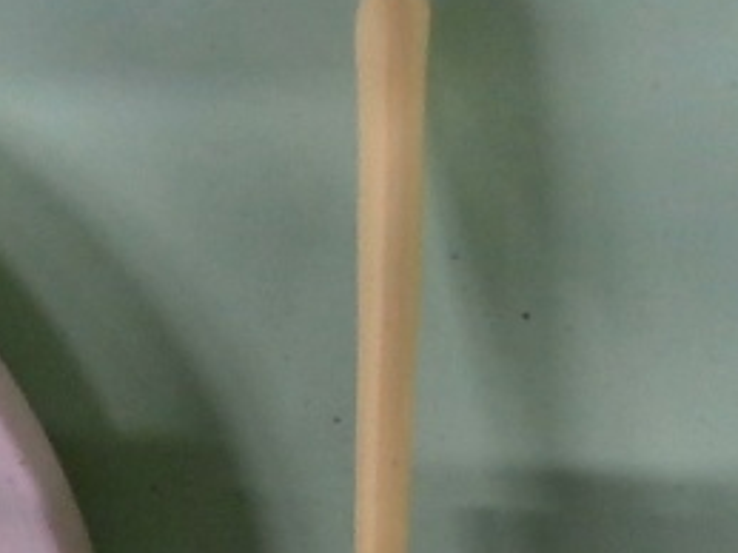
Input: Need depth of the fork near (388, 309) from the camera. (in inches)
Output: Roughly 5.7 in.
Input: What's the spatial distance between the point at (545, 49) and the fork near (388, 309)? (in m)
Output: 0.042 m or so.
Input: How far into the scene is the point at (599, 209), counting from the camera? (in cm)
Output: Maybe 15.5 cm.
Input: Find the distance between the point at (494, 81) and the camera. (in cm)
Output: I'd estimate 15.5 cm.
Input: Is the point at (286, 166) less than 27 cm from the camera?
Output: yes
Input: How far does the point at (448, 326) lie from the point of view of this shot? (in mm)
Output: Maybe 167 mm.
